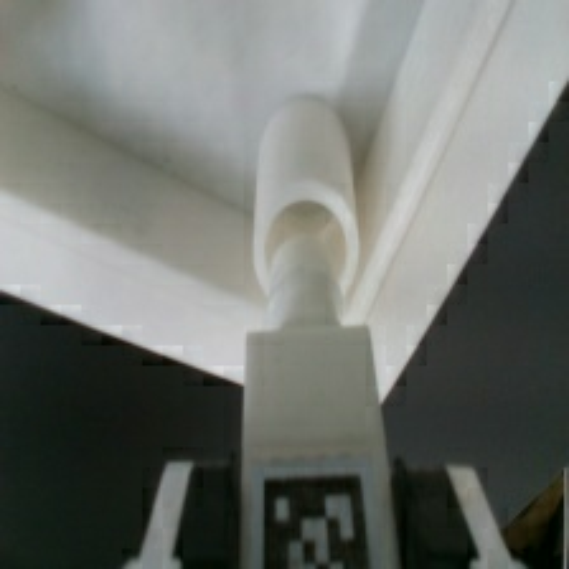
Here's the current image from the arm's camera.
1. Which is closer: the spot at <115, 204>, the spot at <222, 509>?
spot at <222, 509>
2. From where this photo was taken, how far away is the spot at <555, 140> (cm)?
13.8
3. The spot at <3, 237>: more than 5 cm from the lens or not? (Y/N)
Y
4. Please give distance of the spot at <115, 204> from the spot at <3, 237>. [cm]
3.3
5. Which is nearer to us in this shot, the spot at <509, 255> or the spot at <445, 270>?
spot at <445, 270>
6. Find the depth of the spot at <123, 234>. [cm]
12.4
